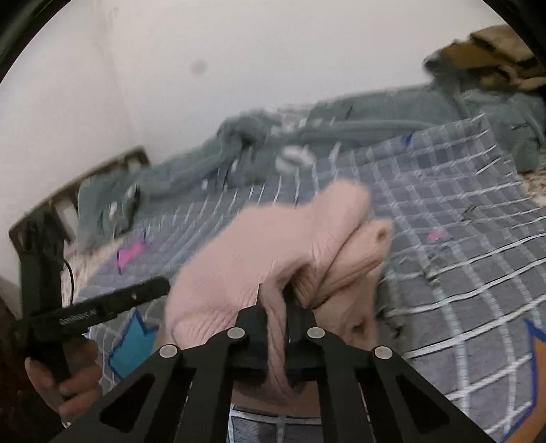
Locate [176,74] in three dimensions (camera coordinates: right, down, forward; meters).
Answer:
(-0.498, -0.775, 0.859)

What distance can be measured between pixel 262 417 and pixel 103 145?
139.5cm

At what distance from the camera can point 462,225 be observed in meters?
0.193

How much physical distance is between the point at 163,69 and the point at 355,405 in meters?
1.354

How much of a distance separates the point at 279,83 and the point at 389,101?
19.83 inches

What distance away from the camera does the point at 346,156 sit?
0.430 metres

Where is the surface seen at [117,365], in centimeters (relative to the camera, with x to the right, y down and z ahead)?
(-20.2, 17.9, 17.6)

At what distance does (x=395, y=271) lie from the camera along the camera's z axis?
17.1 cm

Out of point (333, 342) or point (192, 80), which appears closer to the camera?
point (333, 342)

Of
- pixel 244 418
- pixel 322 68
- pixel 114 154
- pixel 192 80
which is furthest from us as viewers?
pixel 114 154

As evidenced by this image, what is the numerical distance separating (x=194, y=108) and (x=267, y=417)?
117.1cm

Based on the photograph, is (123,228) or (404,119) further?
(123,228)

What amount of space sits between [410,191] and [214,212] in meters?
0.425

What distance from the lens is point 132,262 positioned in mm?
420

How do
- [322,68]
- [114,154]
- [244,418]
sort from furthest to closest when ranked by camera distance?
[114,154]
[322,68]
[244,418]

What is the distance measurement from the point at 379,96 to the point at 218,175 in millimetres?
537

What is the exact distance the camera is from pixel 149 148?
1160mm

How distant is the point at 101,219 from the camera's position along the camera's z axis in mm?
708

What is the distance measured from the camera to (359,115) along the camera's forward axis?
0.448 metres

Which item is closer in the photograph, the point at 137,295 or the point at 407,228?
the point at 137,295

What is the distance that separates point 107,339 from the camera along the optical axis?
21.9cm

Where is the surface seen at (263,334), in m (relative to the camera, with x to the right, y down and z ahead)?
(-0.004, 0.047, 0.081)

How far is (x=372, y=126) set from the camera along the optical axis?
0.409 metres
